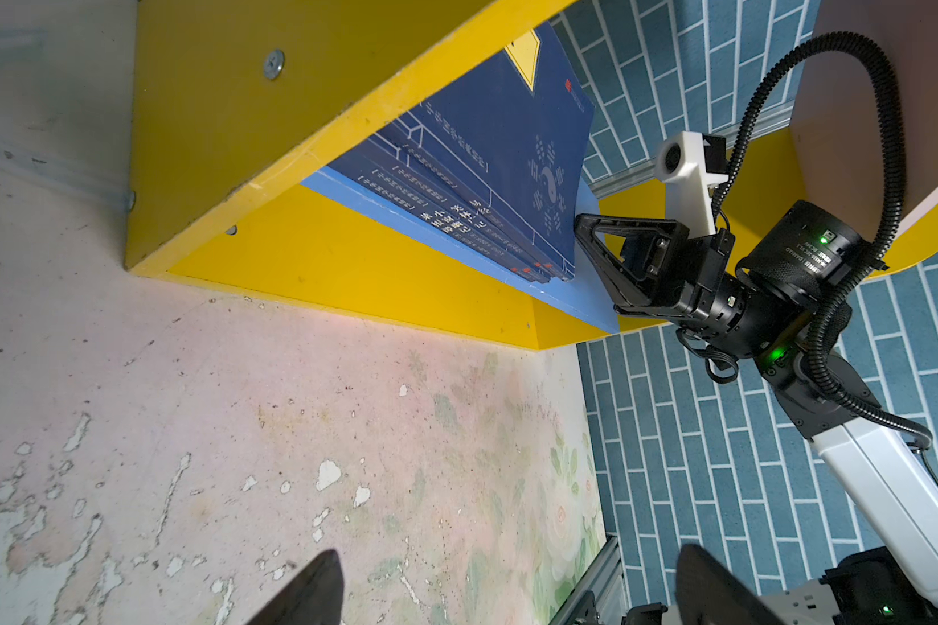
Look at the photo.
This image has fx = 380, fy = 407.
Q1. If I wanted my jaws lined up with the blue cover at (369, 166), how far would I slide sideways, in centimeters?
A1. Left: 5.4 cm.

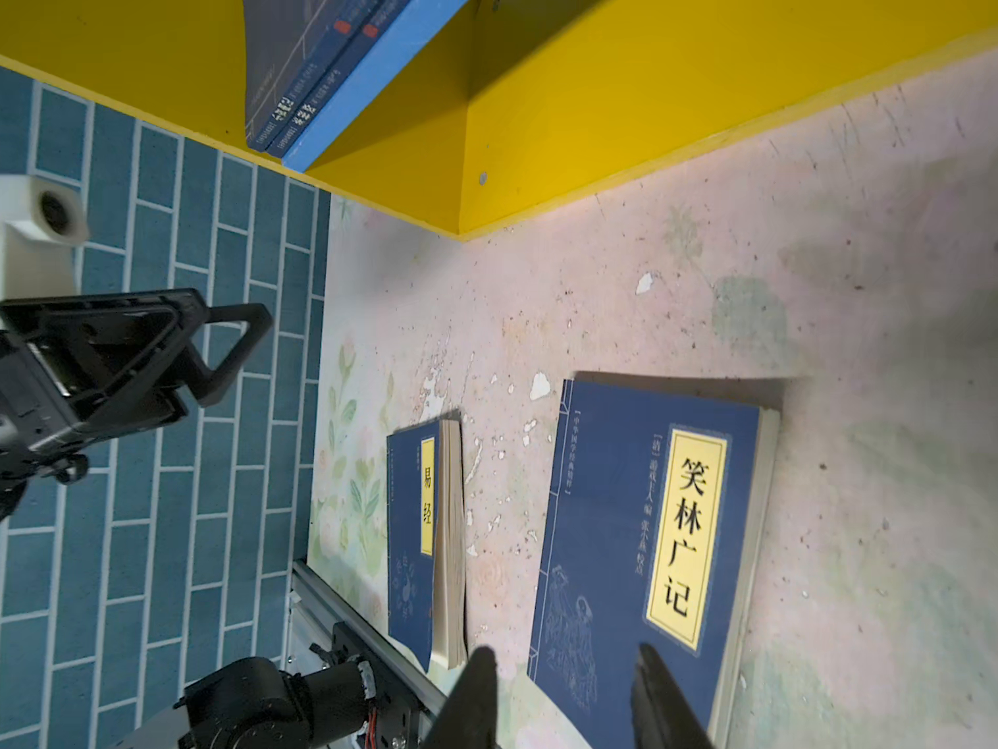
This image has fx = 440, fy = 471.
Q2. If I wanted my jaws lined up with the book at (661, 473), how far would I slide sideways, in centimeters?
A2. Right: 5.7 cm.

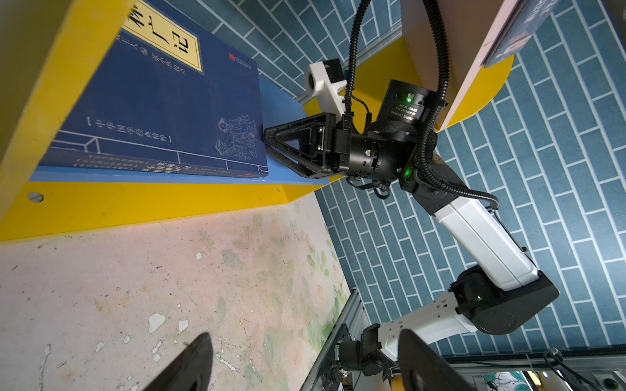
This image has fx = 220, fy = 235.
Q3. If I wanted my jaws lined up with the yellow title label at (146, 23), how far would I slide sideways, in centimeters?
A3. Left: 11.4 cm.

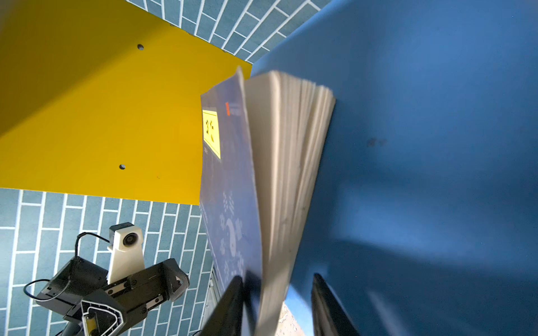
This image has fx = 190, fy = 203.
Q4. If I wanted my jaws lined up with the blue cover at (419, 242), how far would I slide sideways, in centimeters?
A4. Right: 5.6 cm.

